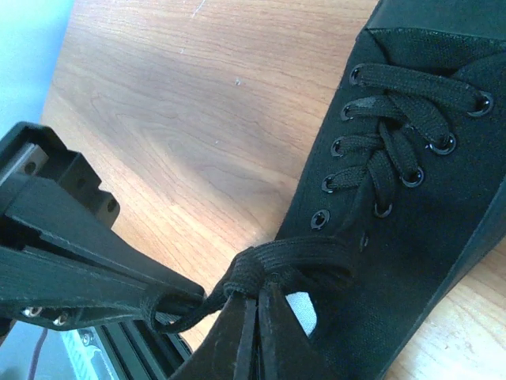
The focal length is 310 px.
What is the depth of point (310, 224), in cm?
13.2
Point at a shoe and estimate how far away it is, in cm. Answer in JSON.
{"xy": [398, 209], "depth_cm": 12.0}
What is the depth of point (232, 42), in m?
0.252
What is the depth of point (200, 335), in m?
0.241
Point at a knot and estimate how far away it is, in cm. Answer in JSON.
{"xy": [247, 280], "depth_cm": 8.8}
